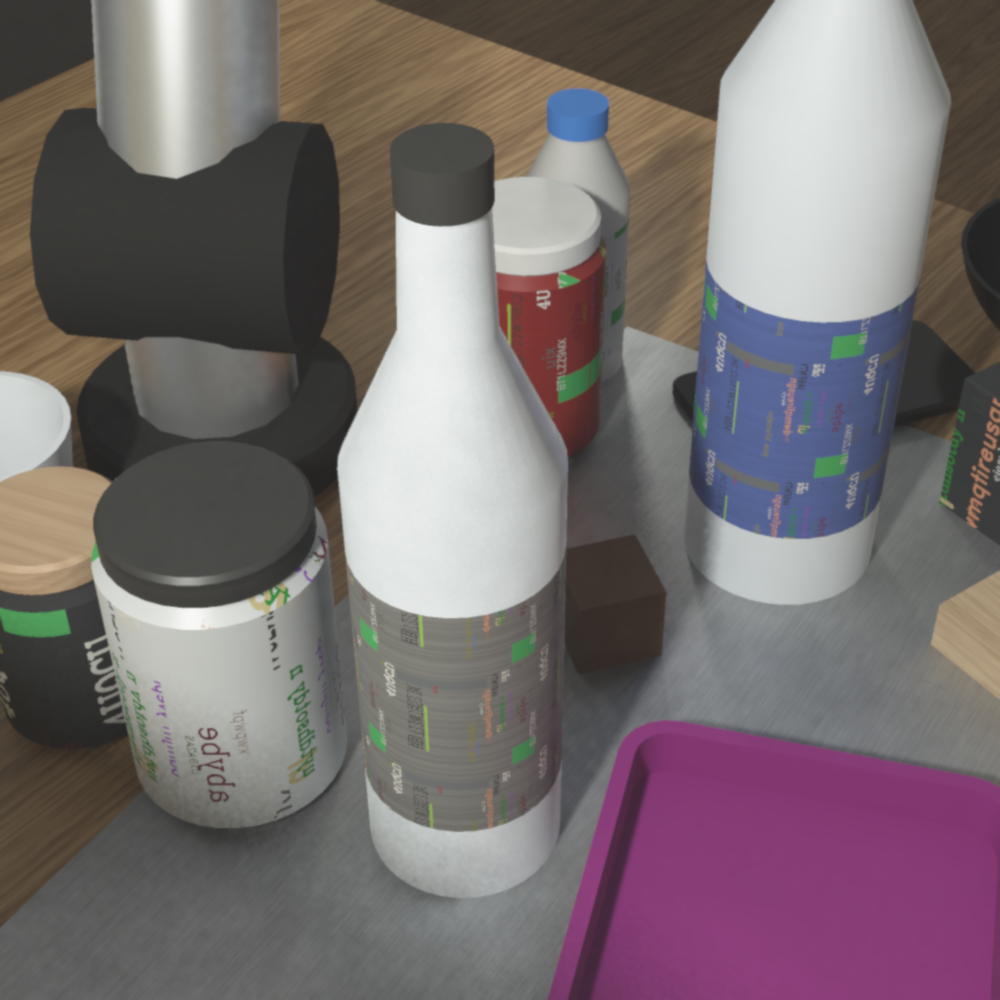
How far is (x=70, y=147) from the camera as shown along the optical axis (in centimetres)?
75.2

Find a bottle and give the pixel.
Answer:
(455, 550)

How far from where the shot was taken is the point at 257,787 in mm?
664

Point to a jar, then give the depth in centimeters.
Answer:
(222,631), 60.7 centimeters

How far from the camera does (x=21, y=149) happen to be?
1.107 m

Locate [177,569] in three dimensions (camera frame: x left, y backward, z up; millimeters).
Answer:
(113, -599, -24)

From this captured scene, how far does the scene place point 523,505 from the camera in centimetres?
54.2

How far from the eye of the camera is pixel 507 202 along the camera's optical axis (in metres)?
0.803

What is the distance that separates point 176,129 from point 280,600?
0.236 metres

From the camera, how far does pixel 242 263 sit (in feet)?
2.424

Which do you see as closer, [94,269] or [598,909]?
[598,909]

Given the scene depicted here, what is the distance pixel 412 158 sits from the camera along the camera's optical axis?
0.486 metres

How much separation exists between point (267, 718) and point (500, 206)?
28.4 cm

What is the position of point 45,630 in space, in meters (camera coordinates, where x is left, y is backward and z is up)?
(0.176, -0.665, -0.051)

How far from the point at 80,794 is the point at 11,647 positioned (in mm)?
70

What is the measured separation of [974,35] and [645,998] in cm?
255.5

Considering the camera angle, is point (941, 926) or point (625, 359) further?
point (625, 359)

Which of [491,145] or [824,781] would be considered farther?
[824,781]

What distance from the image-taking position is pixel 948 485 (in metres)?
0.820
